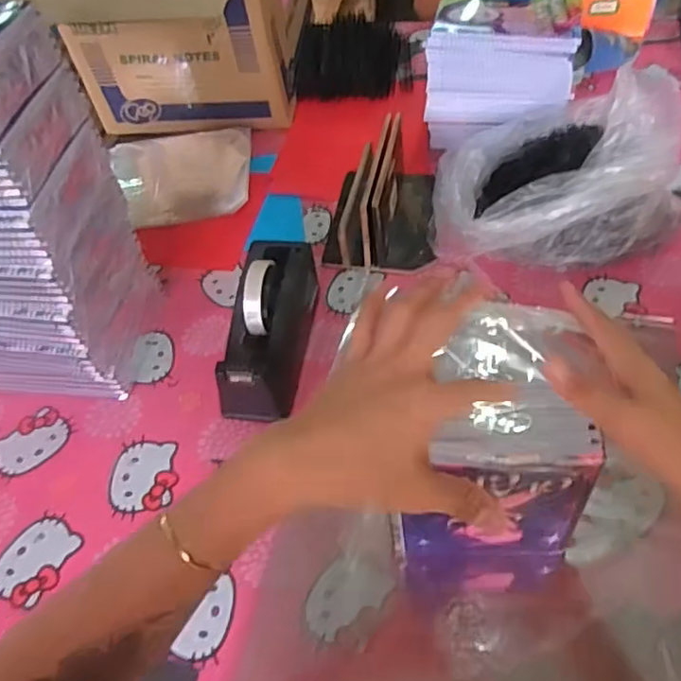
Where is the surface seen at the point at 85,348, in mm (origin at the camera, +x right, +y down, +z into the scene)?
(-268, 7, 658)

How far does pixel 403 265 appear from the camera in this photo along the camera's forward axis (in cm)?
83.1

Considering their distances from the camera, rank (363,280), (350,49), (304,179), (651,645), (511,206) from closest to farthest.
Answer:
(651,645) → (511,206) → (363,280) → (304,179) → (350,49)

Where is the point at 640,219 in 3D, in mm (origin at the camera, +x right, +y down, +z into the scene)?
(370, -149, 742)

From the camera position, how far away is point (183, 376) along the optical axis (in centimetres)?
77.0

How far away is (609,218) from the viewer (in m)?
0.73

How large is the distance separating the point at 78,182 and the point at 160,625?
43.4 centimetres

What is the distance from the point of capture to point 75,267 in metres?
0.61

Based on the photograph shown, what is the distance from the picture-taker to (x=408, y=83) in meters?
1.12

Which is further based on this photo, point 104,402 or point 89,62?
point 89,62

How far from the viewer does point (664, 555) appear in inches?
23.06

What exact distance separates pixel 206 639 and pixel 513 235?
1.748 ft

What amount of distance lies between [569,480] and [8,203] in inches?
20.01

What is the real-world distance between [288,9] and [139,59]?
284 millimetres

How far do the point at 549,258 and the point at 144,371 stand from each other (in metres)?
0.53

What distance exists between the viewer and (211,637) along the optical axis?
0.59 meters

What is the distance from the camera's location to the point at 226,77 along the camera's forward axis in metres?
0.98

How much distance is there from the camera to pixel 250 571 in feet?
2.02

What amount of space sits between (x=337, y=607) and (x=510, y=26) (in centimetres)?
76.4

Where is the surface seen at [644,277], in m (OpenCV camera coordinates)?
(0.387, -0.081, 0.774)

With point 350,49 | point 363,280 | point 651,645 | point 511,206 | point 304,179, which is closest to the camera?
point 651,645

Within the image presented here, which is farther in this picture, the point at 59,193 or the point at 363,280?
the point at 363,280

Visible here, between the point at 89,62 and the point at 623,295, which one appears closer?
the point at 623,295
